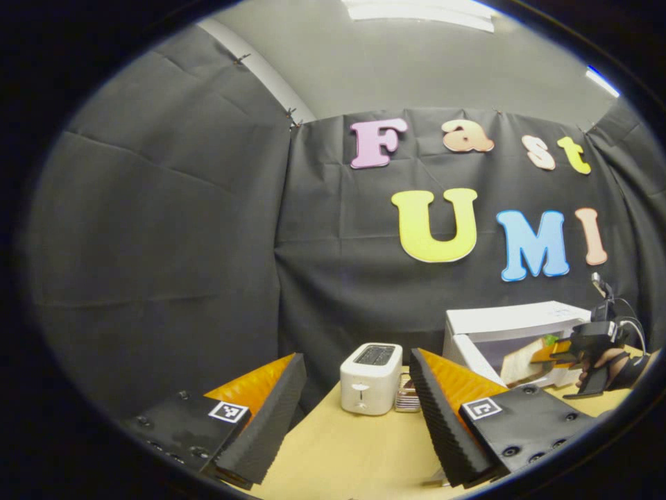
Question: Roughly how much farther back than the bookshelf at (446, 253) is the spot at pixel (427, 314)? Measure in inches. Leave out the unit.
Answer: Not in the image

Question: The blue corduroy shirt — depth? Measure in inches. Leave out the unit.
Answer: Not in view

